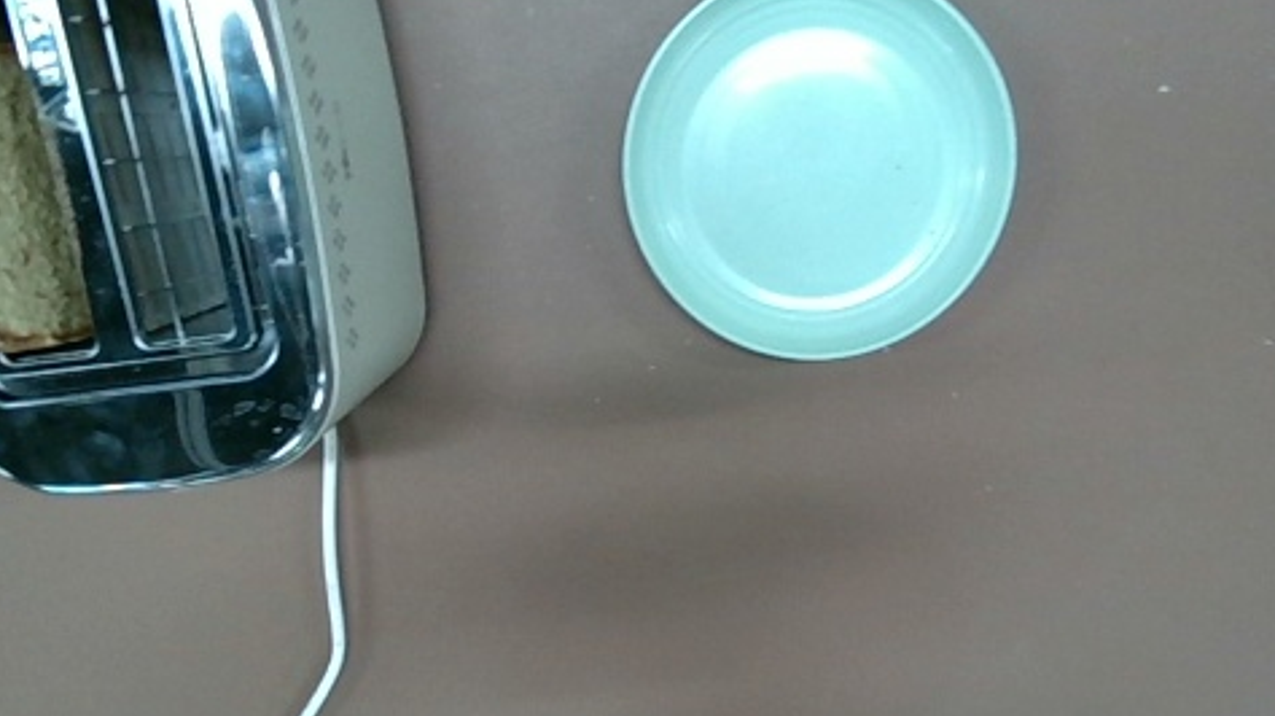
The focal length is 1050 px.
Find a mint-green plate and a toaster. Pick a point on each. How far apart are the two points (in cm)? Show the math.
Mint-green plate: pixel (821, 154), depth ≈ 54.4 cm
Toaster: pixel (337, 103), depth ≈ 42.4 cm
Gap in the image plane ≈ 21.4 cm
Depth gap = 54.4 - 42.4 = 12.0 cm
Straight-line distance = √(gap in the image plane² + depth gap²) = √(21.4² + 12.0²) = 24.5 cm
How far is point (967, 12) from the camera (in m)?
0.533
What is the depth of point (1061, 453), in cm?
59.3
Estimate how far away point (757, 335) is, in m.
0.555
